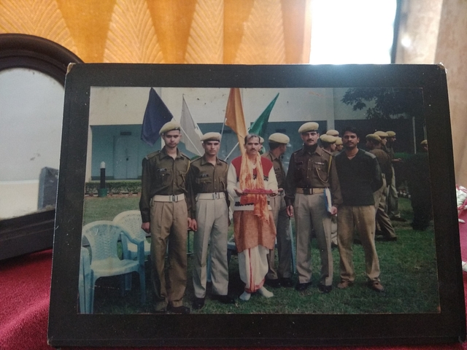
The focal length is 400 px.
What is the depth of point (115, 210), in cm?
18.6
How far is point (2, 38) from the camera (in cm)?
21.5
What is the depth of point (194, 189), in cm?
18.7
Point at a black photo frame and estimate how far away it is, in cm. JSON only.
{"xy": [252, 324], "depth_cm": 17.5}
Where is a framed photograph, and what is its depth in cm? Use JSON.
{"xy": [276, 110], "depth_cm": 18.9}
